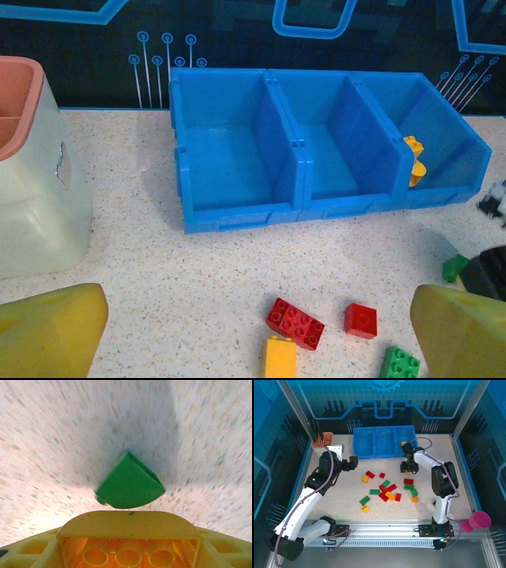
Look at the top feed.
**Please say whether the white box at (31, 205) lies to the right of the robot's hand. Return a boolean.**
false

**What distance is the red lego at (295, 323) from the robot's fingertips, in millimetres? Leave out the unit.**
288

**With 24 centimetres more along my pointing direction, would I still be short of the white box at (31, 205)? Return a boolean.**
false

